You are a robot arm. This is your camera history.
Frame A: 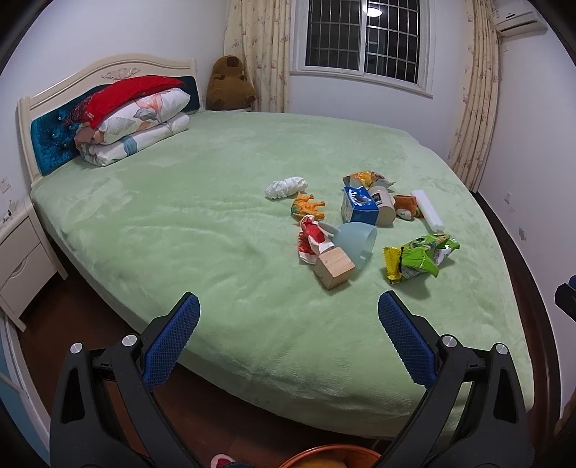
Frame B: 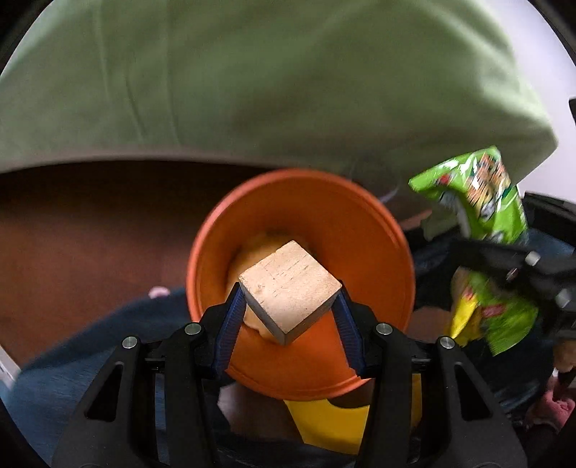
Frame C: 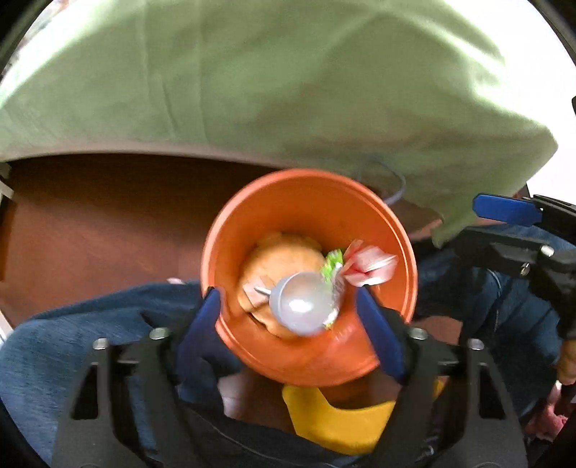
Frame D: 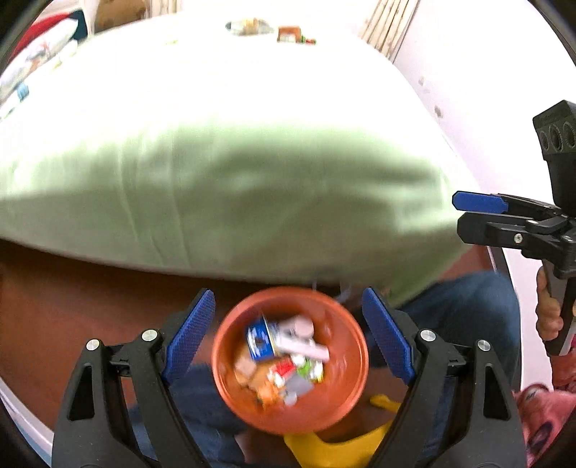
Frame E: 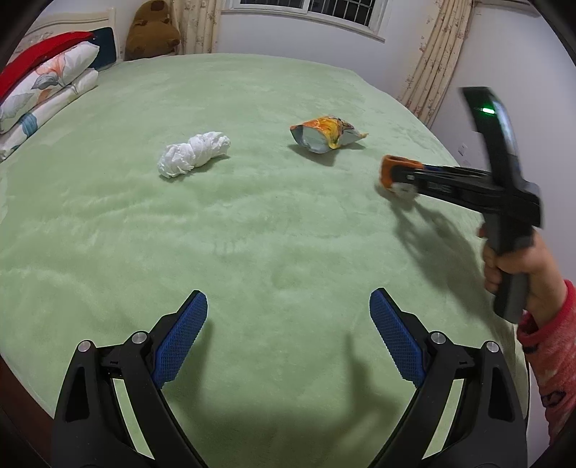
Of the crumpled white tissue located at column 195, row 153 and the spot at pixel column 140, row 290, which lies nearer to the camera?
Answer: Going with the spot at pixel column 140, row 290.
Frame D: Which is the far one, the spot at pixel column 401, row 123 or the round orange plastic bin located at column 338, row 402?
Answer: The round orange plastic bin located at column 338, row 402 is deeper.
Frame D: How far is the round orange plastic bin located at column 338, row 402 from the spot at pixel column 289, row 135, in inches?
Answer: Close to 15.4 in.
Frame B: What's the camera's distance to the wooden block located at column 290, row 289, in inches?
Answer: Roughly 3.9 in.
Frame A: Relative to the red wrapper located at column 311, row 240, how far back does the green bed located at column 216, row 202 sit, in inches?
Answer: That's about 6.0 in.
